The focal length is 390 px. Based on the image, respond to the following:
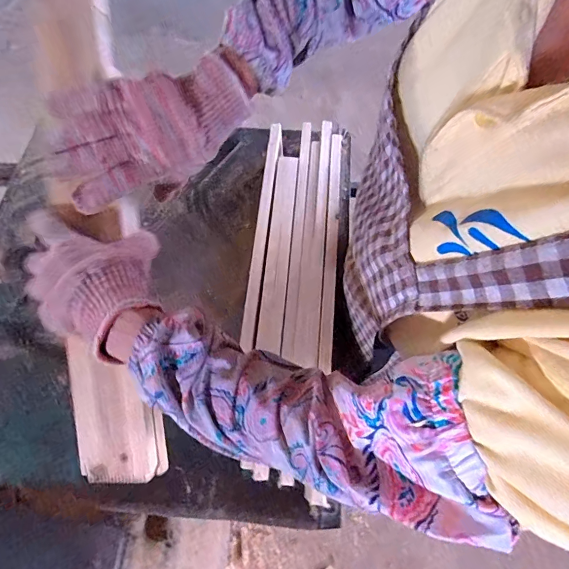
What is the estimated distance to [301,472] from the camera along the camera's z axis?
0.901 ft

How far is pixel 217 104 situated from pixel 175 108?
3.9 cm

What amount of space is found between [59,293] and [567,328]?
1.145 ft

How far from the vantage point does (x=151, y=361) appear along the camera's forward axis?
11.12 inches

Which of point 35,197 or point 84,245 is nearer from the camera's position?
point 84,245

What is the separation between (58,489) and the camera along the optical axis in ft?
1.59

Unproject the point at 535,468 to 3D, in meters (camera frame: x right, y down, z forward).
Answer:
(0.108, 0.079, 0.168)

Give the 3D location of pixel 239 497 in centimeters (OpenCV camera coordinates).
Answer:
(-5.4, 25.8, 47.5)

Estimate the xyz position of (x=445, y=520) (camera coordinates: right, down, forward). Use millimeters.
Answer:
(87, 127, 211)

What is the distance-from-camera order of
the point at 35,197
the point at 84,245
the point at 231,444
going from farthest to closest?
the point at 35,197, the point at 84,245, the point at 231,444

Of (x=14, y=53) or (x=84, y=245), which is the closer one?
(x=84, y=245)

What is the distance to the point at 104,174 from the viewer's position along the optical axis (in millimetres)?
353

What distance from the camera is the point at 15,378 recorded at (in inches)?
21.06

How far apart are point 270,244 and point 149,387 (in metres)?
0.29

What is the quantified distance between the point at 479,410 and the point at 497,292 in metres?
0.06

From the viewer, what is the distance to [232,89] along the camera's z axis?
1.197 ft

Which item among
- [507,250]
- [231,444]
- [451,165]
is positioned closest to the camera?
[507,250]

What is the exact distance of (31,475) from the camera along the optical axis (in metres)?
0.49

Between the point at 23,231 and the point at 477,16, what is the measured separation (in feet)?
2.21

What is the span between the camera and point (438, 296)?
0.719 ft

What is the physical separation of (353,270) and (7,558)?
521 millimetres

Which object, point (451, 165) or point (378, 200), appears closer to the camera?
point (451, 165)

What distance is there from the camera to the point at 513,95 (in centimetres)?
17.4
